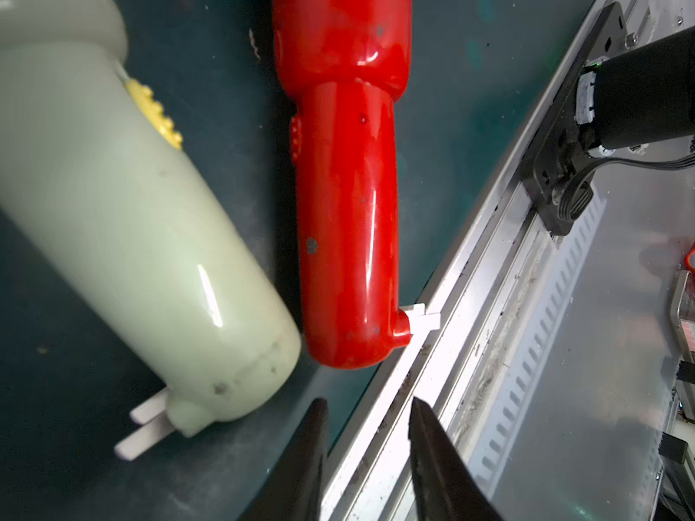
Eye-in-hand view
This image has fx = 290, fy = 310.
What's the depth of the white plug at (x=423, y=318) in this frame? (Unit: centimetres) 11.6 centimetres.
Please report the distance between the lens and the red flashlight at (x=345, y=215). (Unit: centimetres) 9.2 centimetres.
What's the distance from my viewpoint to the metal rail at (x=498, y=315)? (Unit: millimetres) 187 millimetres.
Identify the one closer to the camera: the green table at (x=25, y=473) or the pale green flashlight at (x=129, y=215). The pale green flashlight.
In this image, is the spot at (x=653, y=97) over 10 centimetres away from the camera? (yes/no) Yes.
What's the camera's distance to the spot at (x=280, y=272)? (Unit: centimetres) 11.8 centimetres.
